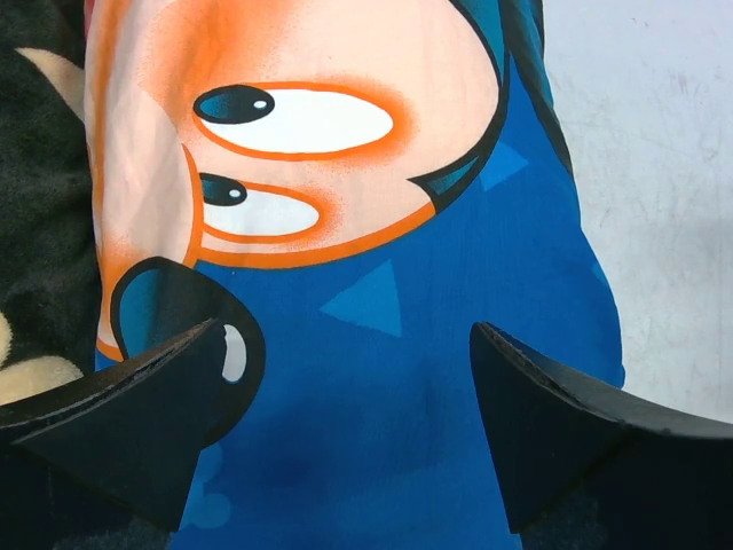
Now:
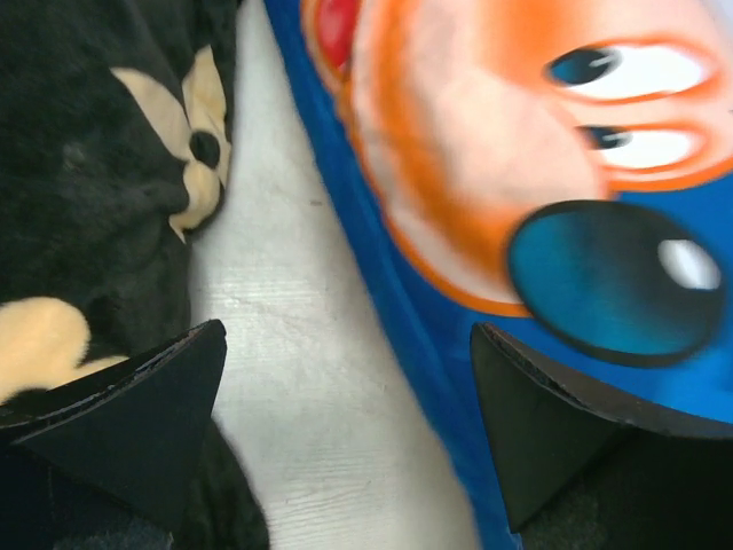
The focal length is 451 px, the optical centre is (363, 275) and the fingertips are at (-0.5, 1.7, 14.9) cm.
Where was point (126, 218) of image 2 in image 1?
[48, 206]
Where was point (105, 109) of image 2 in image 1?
[13, 90]
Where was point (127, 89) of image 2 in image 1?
[39, 71]
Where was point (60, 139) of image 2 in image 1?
out of view
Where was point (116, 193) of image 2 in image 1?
[33, 180]
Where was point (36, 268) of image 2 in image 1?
out of view
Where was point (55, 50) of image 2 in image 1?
out of view
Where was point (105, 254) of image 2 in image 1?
[26, 247]
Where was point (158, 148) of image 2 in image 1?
[80, 134]
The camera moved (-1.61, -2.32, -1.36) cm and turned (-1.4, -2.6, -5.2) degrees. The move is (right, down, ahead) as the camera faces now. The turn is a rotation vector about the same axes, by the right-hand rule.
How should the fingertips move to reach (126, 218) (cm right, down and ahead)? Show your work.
In image 1: (48, 206)
Lens distortion: small
With the camera's turn undone = (48, 206) rotated by (1.4, 2.6, 5.2) degrees = (84, 170)
Parallax in y = 170 - 218 = -48 px
Pixels from centre = 170 - 275 = -105 px
Depth = (focal length * move down - pixels from centre * move ahead) / parallax = (451 * (-2.32) - (-105) * (-1.36)) / (-48) = (-1046.32 - 142.8) / (-48) = -1189.12 / (-48) = 24.8 cm
Right of the camera = (x - centre x) * depth / focal length = (126 - 363) * 24.8 / 451 = -13.0 cm
Down from the camera = (y - centre y) * depth / focal length = (218 - 275) * 24.8 / 451 = -3.1 cm
From the fingertips = (right, down, depth) - fingertips = (-13.0, -3.1, 24.8) - (-0.5, 1.7, 14.9) = (-12.5, -4.8, 9.9) cm
Would the fingertips close on that exact spot? no
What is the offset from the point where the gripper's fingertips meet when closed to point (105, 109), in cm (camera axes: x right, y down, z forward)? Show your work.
In image 1: (13, 90)
Lens distortion: small
With the camera's turn undone = (13, 90) rotated by (1.4, 2.6, 5.2) degrees = (59, 54)
Parallax in y = 54 - 109 = -55 px
Pixels from centre = 54 - 275 = -221 px
Depth = (focal length * move down - pixels from centre * move ahead) / parallax = (451 * (-2.32) - (-221) * (-1.36)) / (-55) = (-1046.32 - 300.56) / (-55) = -1346.88 / (-55) = 24.5 cm
Right of the camera = (x - centre x) * depth / focal length = (105 - 363) * 24.5 / 451 = -14.0 cm
Down from the camera = (y - centre y) * depth / focal length = (109 - 275) * 24.5 / 451 = -9.0 cm
From the fingertips = (right, down, depth) - fingertips = (-14.0, -9.0, 24.5) - (-0.5, 1.7, 14.9) = (-13.5, -10.7, 9.6) cm
Would the fingertips close on that exact spot? no
